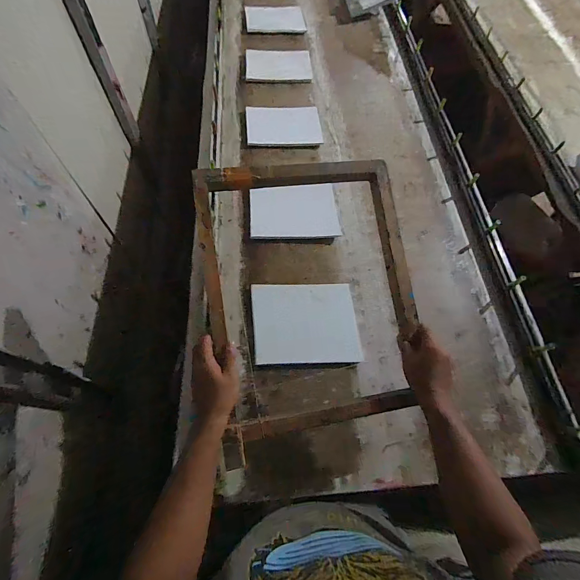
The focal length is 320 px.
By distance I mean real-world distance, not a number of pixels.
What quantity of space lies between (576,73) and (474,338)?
4.309ft

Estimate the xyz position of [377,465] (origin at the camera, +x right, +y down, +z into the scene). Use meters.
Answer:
(0.190, 0.381, 0.697)

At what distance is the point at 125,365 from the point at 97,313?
266 mm

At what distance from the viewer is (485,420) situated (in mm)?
760

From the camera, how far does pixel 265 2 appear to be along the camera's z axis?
146.6 centimetres

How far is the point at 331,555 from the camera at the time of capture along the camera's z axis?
0.338 meters

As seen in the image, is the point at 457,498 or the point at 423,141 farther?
the point at 423,141

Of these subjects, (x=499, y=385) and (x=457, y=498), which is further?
(x=499, y=385)

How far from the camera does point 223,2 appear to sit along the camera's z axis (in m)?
1.399

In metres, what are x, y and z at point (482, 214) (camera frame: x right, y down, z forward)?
(0.596, -0.235, 0.995)

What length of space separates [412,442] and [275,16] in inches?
68.80

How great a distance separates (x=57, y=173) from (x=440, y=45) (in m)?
1.845

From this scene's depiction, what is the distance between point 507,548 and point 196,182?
73.6 centimetres

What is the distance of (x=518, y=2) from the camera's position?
165.7 cm

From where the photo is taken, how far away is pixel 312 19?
1.439m

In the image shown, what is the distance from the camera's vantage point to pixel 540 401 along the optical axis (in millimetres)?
777

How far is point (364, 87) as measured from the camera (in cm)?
124.0

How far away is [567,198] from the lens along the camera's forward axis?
1053mm

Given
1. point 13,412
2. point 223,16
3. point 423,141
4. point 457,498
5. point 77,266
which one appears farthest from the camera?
point 223,16

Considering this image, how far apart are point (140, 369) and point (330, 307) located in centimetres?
82.5

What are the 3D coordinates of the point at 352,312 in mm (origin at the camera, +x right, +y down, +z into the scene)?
(168, 59, 863)

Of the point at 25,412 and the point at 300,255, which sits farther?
the point at 300,255

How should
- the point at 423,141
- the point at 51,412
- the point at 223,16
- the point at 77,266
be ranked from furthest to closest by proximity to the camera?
the point at 223,16 → the point at 423,141 → the point at 77,266 → the point at 51,412
